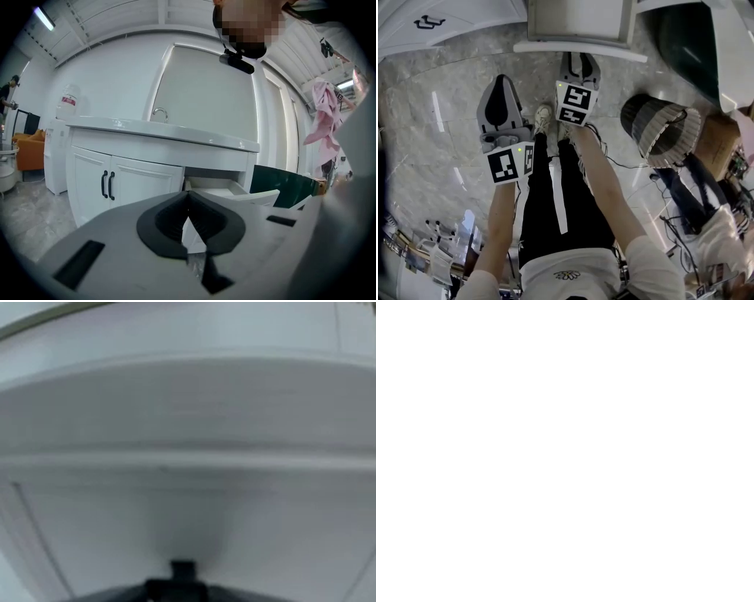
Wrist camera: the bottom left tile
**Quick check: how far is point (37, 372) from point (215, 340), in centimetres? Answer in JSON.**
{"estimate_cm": 24.1}

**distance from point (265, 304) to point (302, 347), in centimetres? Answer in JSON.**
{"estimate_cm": 6.1}

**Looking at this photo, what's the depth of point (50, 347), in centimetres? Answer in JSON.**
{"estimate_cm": 25.5}

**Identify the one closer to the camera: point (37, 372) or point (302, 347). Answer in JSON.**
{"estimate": "point (302, 347)"}

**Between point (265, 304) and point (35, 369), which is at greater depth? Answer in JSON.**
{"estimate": "point (35, 369)"}

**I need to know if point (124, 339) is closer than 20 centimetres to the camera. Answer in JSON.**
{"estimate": false}

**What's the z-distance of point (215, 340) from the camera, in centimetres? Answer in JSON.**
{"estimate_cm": 22.9}

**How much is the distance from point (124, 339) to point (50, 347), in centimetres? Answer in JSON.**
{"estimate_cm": 11.0}

